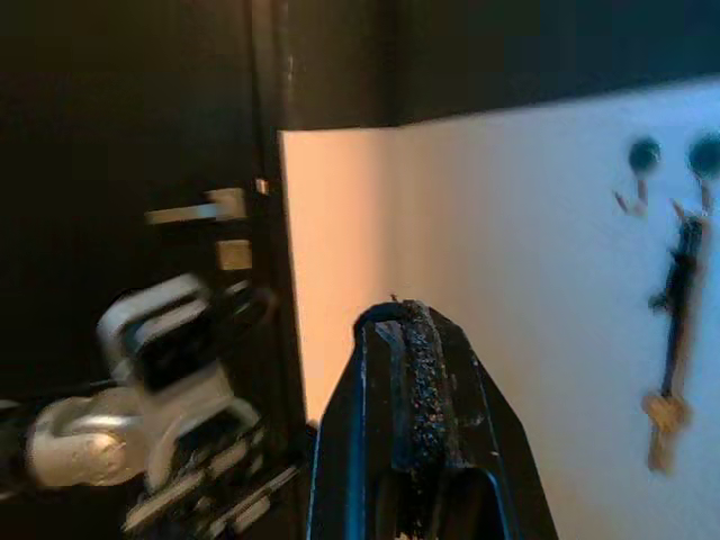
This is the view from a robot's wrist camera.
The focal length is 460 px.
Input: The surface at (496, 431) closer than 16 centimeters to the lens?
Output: Yes
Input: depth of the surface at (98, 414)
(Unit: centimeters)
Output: I'd estimate 26 centimeters.
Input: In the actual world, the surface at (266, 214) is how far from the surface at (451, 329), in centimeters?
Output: 70 centimeters or so.
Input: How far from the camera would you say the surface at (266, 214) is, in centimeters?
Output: Somewhere near 76 centimeters.
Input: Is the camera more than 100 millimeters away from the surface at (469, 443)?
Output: No
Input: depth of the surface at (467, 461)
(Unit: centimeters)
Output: The depth is 7 centimeters.
